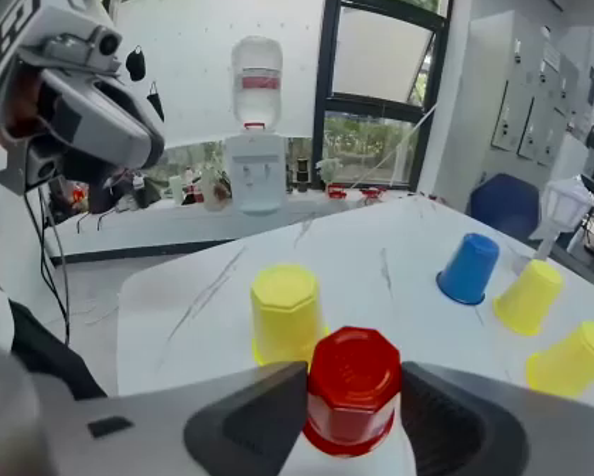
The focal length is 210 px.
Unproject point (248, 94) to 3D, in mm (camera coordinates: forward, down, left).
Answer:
(1007, -717, 273)

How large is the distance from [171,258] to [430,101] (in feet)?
8.05

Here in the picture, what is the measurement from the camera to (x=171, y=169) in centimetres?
175.8

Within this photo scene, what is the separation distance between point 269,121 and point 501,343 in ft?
4.20

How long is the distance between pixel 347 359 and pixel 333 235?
27.8 cm

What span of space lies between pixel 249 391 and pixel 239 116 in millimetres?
1279

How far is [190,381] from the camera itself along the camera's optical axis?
164 millimetres

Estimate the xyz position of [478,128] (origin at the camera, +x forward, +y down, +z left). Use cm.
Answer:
(96.8, -74.4, -109.3)

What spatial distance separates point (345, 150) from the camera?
168.7cm

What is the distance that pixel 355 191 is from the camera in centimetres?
142.6

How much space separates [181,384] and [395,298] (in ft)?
0.80

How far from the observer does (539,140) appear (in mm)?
826

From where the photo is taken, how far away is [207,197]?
1478mm

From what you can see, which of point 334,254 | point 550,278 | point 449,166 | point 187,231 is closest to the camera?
point 550,278

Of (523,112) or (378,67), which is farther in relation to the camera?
(378,67)

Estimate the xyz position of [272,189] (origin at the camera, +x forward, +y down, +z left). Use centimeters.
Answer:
(122.1, -27.3, 14.3)

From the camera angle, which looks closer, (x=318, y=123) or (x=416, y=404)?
(x=416, y=404)

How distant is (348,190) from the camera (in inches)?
56.57

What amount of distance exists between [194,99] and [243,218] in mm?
1057

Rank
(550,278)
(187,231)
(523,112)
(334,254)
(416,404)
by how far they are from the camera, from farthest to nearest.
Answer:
(187,231) → (523,112) → (334,254) → (550,278) → (416,404)

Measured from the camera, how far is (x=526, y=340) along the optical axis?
0.462ft

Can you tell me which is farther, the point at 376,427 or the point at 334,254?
the point at 334,254

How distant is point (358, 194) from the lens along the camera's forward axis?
1.38 meters
